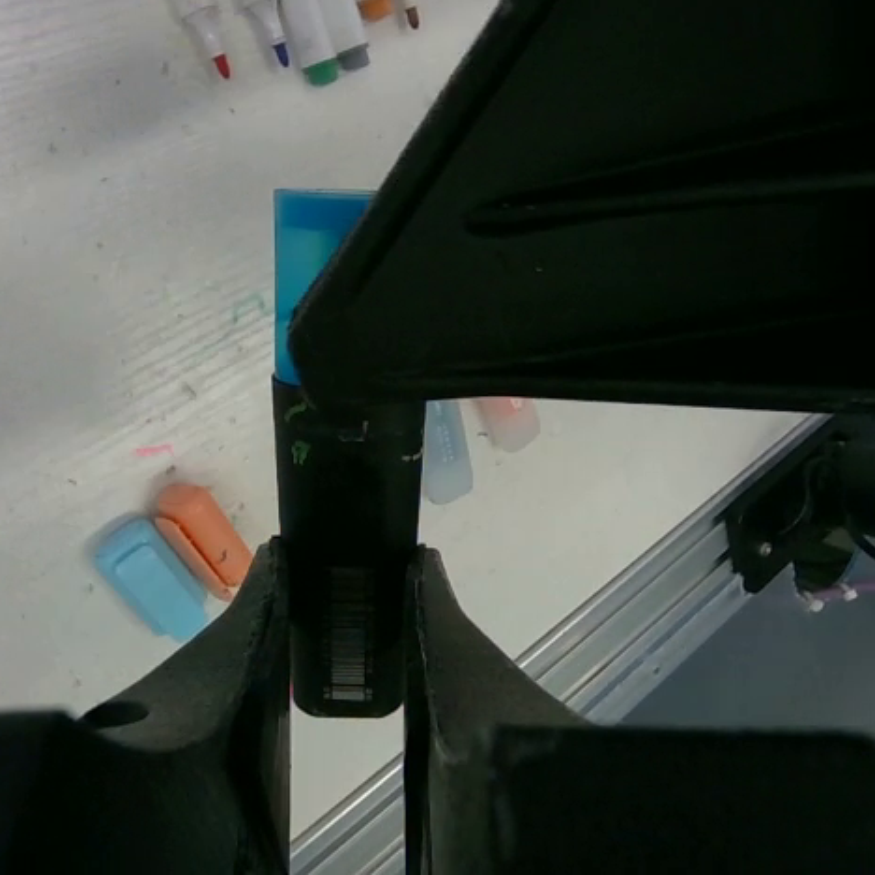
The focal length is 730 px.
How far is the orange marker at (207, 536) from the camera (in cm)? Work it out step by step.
Actual size ≈ 2.0 cm
Edge pixels: (181, 556), (229, 520)
Size in the image = √((229 − 181)² + (556 − 520)²) = 60 px
Depth = focal length × actual size / size in the image = 730 × 2.0 / 60 = 24.3 cm
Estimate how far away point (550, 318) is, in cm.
9.2
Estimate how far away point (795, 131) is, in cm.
7.4
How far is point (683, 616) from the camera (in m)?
0.452
